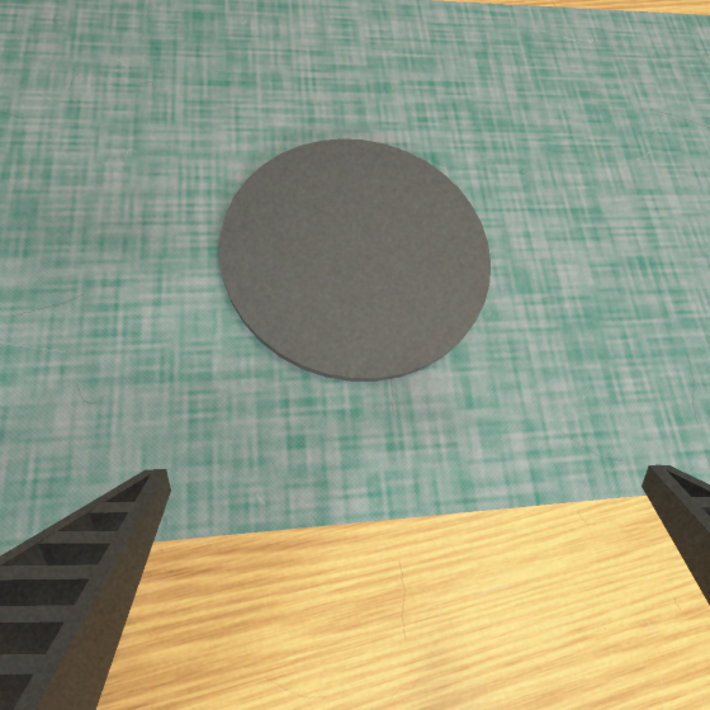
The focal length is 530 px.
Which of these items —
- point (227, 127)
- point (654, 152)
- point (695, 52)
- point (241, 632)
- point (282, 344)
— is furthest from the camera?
point (695, 52)

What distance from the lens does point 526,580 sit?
0.534 ft

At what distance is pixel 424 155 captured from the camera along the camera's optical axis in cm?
21.4

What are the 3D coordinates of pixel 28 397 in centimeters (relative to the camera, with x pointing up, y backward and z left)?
(-1.3, -16.3, 10.0)

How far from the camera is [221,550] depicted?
155 mm

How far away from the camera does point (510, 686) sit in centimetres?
15.2

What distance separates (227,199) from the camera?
196 millimetres

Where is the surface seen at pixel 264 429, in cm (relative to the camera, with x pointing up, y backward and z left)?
(-2.4, -16.8, 2.9)

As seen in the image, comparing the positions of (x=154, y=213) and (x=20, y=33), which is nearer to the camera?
(x=154, y=213)

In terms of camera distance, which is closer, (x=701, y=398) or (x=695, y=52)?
(x=701, y=398)

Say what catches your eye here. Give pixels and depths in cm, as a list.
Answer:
- coaster [354, 260]: 18.9 cm

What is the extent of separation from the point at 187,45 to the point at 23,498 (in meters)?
0.184

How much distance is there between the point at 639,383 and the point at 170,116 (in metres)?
0.202

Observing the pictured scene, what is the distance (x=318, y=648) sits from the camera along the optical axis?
5.88 inches

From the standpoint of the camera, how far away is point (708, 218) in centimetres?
22.1

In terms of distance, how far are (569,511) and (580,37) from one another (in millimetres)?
218

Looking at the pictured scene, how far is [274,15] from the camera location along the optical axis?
0.230 m

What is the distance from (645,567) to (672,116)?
0.196m
